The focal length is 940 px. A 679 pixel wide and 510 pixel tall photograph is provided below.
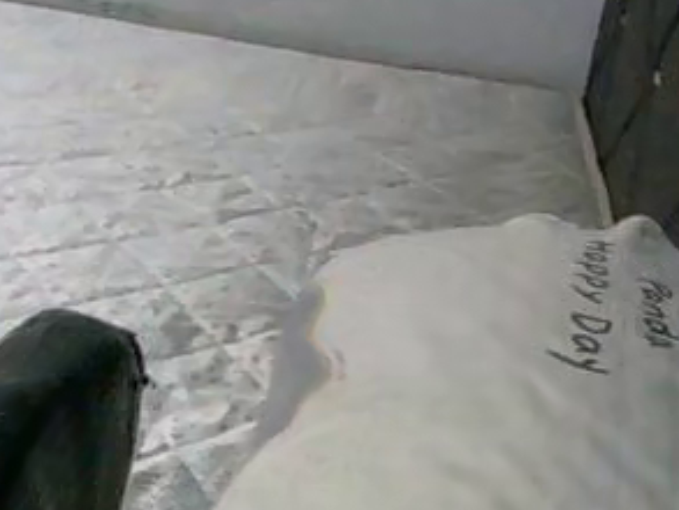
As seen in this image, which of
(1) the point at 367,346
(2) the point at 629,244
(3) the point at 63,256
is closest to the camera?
(1) the point at 367,346

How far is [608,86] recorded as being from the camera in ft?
3.936

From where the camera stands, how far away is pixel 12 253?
0.845 m

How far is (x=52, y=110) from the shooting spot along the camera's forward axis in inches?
44.90

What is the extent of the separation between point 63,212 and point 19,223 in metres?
0.047

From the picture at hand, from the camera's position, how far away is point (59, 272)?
0.827 meters

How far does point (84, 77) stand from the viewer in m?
1.244

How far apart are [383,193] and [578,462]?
647mm

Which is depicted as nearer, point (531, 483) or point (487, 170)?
point (531, 483)

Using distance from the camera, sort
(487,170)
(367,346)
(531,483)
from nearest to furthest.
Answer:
1. (531,483)
2. (367,346)
3. (487,170)

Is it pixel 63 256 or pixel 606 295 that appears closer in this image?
pixel 606 295

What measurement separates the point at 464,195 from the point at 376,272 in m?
0.446

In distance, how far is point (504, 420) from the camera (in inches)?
17.36

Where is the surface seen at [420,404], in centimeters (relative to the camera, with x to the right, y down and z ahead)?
(4.0, 7.4, 46.2)

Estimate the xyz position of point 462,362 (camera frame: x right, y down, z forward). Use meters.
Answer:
(0.064, 0.056, 0.484)

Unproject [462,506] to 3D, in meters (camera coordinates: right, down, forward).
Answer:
(0.053, 0.107, 0.398)

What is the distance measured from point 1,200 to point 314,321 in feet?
1.498

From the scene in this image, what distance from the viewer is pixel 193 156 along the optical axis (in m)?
1.066

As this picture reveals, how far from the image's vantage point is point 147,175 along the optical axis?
1018 mm

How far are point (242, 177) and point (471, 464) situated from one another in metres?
0.666

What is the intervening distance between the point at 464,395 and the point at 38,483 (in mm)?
399

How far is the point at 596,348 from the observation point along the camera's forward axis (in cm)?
49.1

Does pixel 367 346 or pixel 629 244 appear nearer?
pixel 367 346
